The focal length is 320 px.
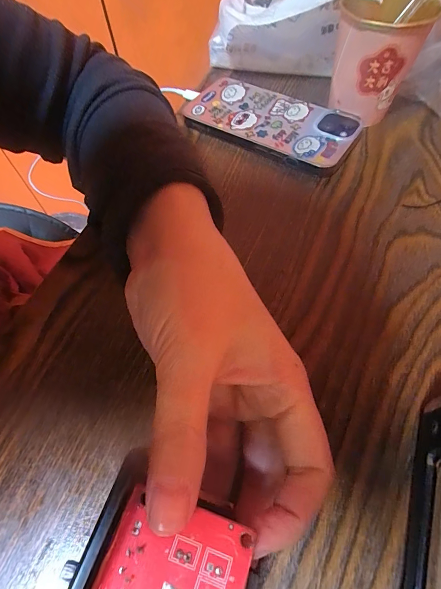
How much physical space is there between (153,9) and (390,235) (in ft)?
1.609

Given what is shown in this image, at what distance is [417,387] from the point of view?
0.168 m

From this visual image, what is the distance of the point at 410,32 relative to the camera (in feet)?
0.727

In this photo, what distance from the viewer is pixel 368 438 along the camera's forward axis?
15.6cm

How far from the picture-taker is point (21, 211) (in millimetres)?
489

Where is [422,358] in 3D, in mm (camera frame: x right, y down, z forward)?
(113, 36, 175)

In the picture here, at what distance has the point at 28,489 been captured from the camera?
14.9 cm

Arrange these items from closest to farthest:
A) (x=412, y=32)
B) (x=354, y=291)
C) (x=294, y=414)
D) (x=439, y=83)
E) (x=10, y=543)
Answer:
(x=294, y=414), (x=10, y=543), (x=354, y=291), (x=412, y=32), (x=439, y=83)

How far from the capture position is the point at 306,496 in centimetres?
10.6

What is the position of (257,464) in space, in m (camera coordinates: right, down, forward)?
(0.016, 0.072, 0.132)

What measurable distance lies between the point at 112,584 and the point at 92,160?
0.736 feet

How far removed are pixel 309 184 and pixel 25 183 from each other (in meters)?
0.926

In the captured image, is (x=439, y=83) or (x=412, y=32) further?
(x=439, y=83)

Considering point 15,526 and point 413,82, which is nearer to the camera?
point 15,526

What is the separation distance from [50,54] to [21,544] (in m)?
0.276

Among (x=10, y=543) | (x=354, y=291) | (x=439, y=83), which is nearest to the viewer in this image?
(x=10, y=543)

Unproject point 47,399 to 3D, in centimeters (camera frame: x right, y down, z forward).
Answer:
(-9.4, 5.7, 17.1)

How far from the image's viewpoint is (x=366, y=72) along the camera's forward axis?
24.2 cm

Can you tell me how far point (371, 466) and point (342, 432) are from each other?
0.061ft

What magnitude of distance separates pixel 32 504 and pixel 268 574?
111 millimetres

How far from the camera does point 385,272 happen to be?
0.204 m

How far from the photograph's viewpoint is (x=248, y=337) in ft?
0.383

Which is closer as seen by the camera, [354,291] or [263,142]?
[354,291]
